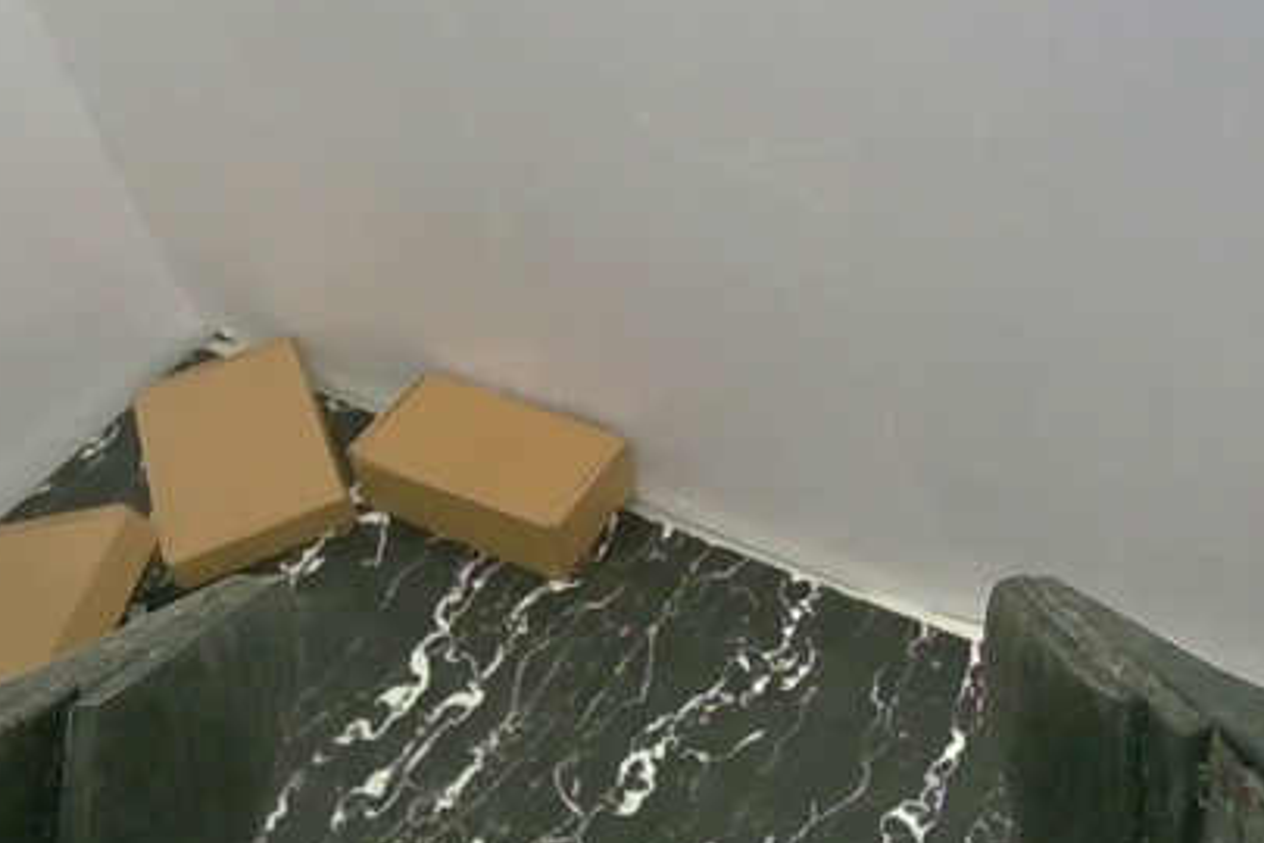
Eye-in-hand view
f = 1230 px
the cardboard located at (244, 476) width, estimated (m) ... 0.13
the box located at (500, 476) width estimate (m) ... 0.11
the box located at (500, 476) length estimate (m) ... 0.19
